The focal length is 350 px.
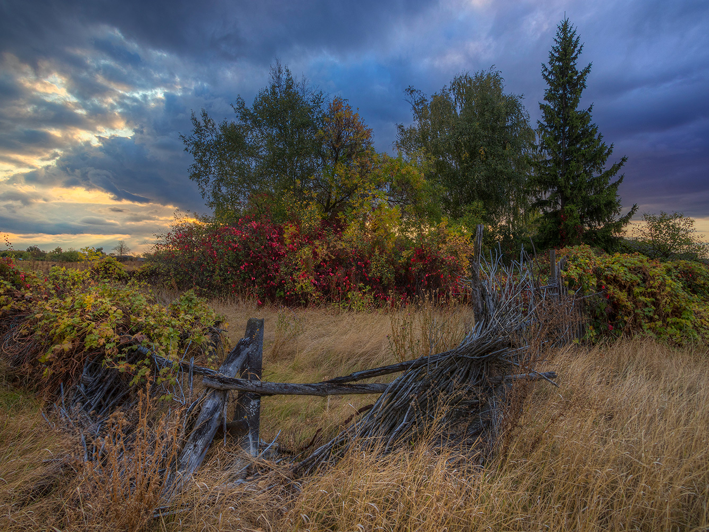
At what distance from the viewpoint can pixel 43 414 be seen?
2.91m

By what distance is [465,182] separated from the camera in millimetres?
20598

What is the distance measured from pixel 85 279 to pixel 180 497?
4850mm

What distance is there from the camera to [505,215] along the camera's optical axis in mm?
20710

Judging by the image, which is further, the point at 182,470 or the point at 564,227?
the point at 564,227

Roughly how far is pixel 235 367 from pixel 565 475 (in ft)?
8.27

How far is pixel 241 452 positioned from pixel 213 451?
300 millimetres

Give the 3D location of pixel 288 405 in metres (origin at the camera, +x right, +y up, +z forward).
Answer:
(-0.75, -1.56, 3.83)

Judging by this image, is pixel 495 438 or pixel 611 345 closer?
pixel 495 438

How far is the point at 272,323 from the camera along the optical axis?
722cm

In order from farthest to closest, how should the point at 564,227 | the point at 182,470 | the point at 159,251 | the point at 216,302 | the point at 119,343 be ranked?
the point at 564,227 > the point at 159,251 > the point at 216,302 > the point at 119,343 > the point at 182,470

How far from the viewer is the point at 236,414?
3116mm

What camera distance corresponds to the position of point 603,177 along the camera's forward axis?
18.5 metres

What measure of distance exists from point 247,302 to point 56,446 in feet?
22.2

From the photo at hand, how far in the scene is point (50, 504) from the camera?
195 cm

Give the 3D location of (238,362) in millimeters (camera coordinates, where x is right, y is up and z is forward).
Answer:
(-1037, -848, 3014)

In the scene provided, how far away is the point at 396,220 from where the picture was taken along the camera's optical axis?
10462 millimetres

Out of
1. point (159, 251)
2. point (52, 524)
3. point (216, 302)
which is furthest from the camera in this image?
point (159, 251)

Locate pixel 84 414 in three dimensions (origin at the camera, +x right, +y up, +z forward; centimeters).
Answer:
(-238, -130, 294)

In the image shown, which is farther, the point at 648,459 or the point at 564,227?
the point at 564,227

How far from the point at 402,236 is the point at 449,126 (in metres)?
13.8

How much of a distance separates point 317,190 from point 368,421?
12.0 metres

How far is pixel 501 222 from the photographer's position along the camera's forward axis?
68.5 ft
